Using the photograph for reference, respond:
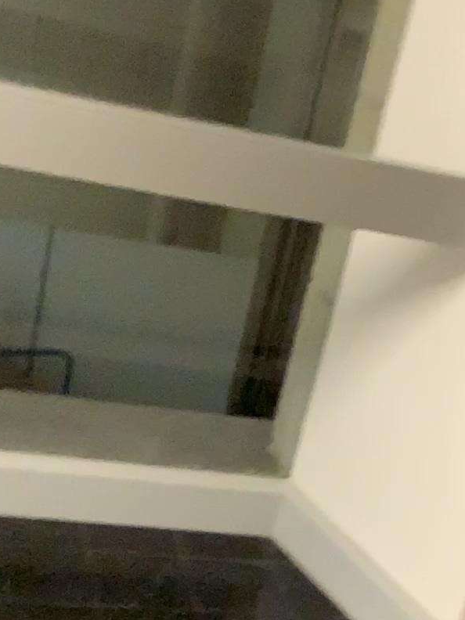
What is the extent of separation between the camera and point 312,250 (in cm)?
267

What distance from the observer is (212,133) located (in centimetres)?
206

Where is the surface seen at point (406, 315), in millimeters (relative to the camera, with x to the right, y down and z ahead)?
(341, 11, 2439)

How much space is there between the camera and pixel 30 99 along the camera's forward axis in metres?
1.99

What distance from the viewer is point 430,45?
2.38 m

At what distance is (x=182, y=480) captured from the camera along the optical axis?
8.96ft

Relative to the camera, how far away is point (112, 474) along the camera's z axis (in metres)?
2.70

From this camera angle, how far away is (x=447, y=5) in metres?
2.35

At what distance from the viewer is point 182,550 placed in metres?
2.64

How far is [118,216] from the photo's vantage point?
2537mm
